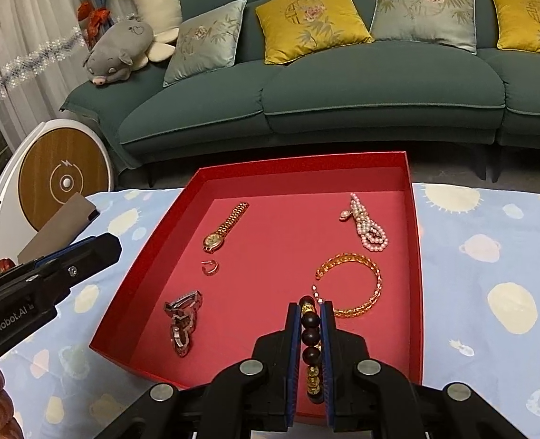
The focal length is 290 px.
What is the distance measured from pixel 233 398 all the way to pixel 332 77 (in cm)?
83.8

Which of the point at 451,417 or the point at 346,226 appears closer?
the point at 451,417

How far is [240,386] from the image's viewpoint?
6.9cm

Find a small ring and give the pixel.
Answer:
(210, 268)

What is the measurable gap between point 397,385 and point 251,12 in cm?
147.0

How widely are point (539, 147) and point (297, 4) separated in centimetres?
103.1

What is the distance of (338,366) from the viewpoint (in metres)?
0.075

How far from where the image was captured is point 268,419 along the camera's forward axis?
0.062 m

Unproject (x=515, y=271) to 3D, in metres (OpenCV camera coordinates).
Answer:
(0.202, 0.042, 0.177)

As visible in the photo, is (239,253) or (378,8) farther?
(378,8)

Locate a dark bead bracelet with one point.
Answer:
(311, 335)

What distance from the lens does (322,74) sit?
0.770m

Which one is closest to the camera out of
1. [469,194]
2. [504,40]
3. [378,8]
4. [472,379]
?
[472,379]

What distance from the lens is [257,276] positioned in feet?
0.861

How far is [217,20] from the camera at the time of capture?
1098mm

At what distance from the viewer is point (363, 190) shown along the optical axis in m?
0.301

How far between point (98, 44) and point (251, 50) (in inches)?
28.67

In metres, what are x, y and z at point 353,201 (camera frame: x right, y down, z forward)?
(0.080, -0.018, 0.273)

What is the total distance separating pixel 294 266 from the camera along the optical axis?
25.9 cm
